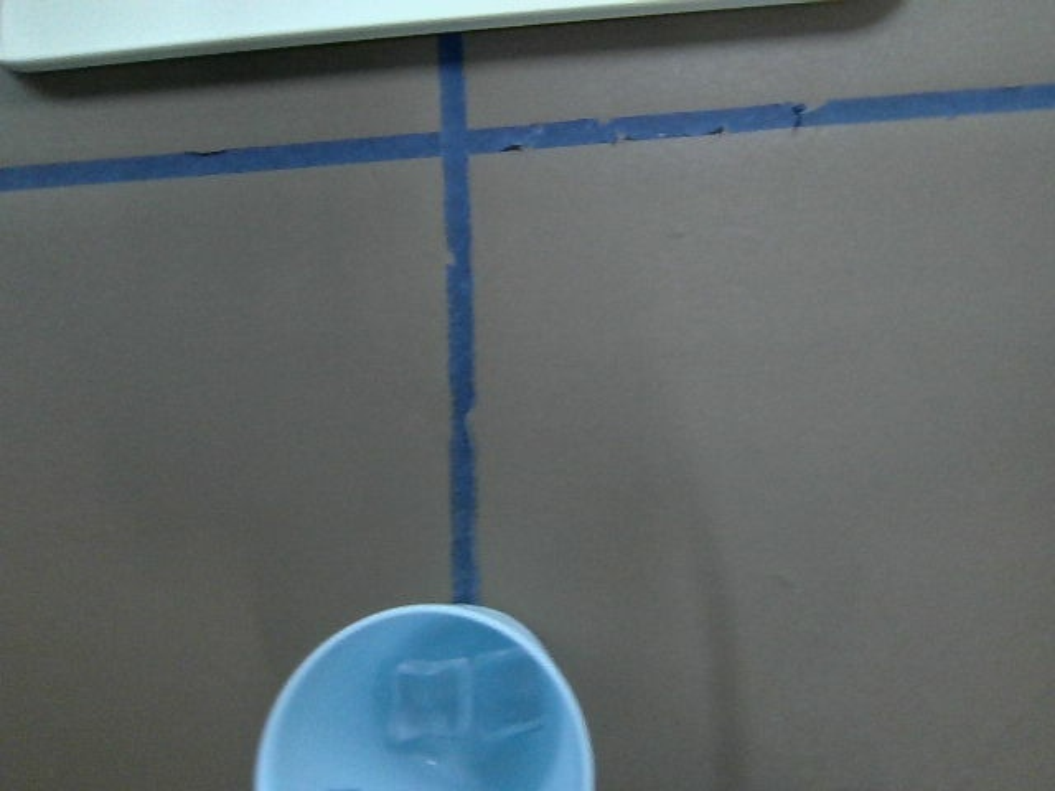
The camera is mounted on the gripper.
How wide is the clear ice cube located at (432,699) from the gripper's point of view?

2.5 cm.

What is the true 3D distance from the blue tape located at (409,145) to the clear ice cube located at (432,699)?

19.7 cm.

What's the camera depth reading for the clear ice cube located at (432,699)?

25.1 cm.

